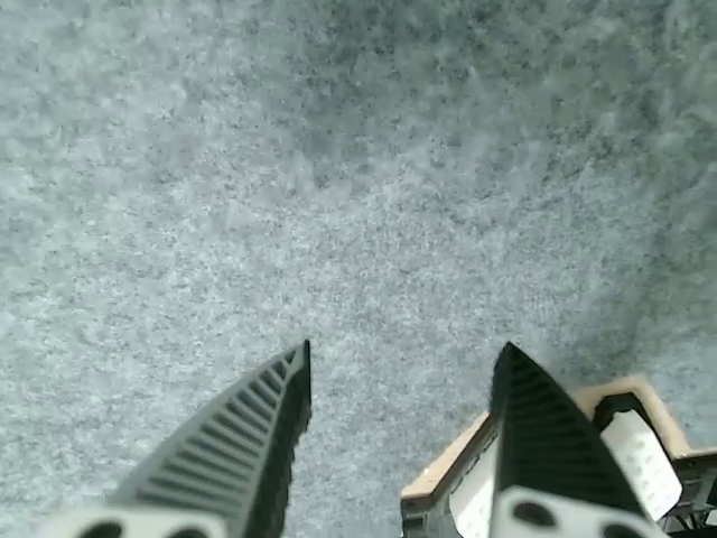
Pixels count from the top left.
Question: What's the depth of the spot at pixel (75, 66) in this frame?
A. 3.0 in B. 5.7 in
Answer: B

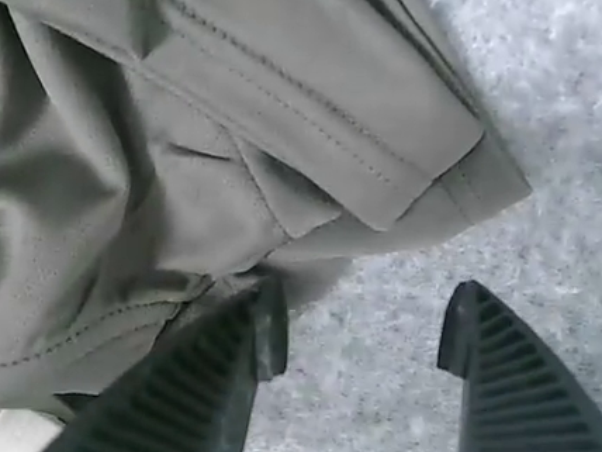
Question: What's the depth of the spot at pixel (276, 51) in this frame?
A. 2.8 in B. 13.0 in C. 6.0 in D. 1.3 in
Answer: C

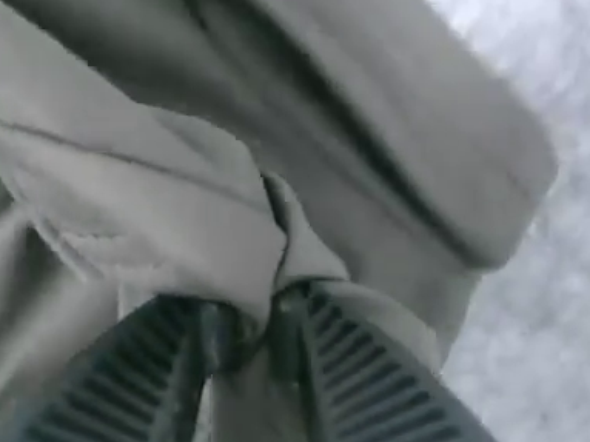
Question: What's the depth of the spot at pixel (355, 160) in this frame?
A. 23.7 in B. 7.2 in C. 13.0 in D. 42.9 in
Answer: B

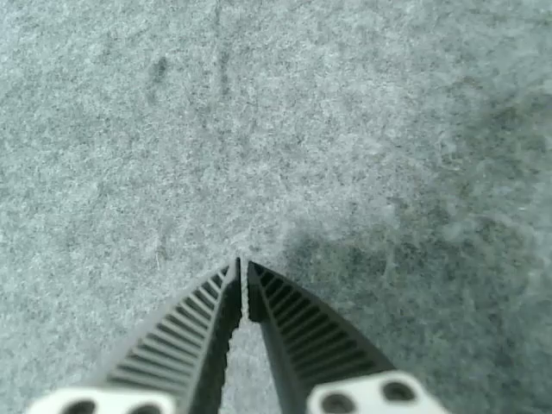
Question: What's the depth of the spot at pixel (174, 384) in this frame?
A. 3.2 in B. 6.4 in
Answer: A

